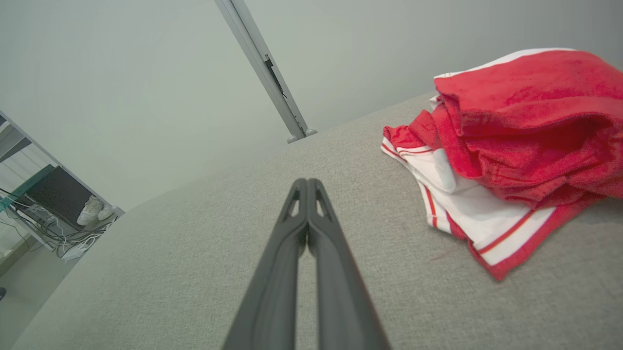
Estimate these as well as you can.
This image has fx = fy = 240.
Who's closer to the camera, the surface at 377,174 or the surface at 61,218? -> The surface at 377,174
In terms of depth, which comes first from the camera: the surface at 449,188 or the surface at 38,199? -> The surface at 449,188
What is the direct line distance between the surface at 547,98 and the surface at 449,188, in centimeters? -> 10.1 centimeters
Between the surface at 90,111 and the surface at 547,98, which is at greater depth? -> The surface at 90,111
